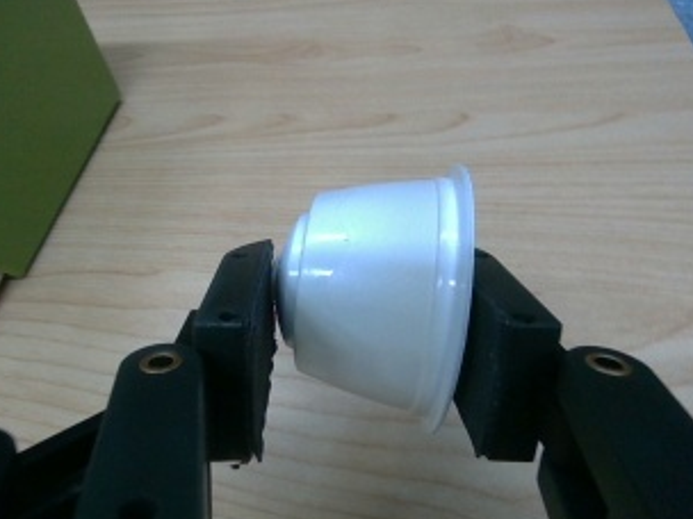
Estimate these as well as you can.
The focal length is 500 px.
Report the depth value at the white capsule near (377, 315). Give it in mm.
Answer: approx. 84 mm
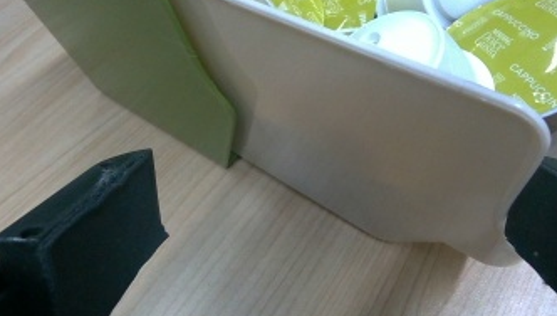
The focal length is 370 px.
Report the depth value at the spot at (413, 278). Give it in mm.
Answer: approx. 157 mm
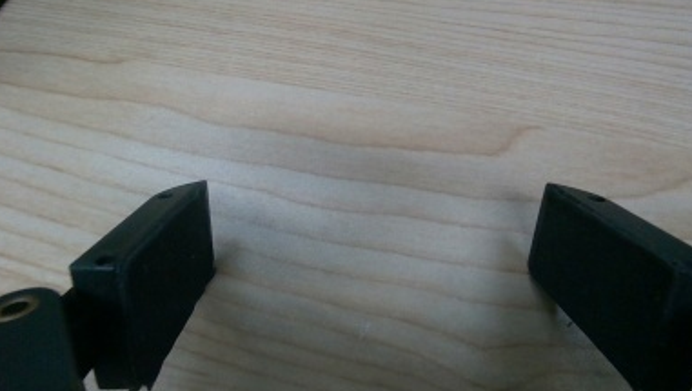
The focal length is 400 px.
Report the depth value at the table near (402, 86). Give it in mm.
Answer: approx. 127 mm
